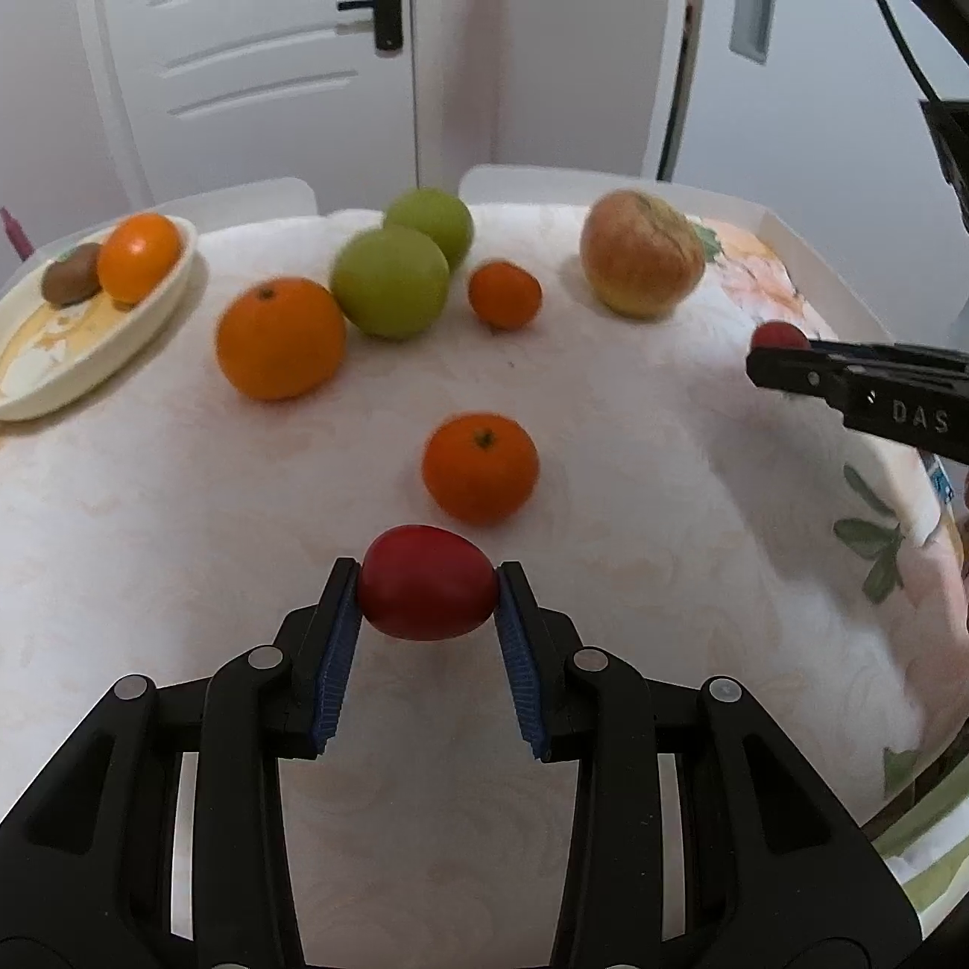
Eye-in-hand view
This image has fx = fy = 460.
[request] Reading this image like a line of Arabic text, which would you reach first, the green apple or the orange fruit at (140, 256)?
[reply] The green apple.
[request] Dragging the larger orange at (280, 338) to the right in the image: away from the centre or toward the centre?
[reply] Toward the centre.
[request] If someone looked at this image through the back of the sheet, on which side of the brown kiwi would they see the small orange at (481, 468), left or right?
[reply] Left.
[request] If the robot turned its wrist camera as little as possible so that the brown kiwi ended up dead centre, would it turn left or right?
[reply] Left.
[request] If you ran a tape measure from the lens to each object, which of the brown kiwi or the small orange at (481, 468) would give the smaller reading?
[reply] The small orange.
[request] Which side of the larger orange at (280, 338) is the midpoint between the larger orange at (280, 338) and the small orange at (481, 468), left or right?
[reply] Right.
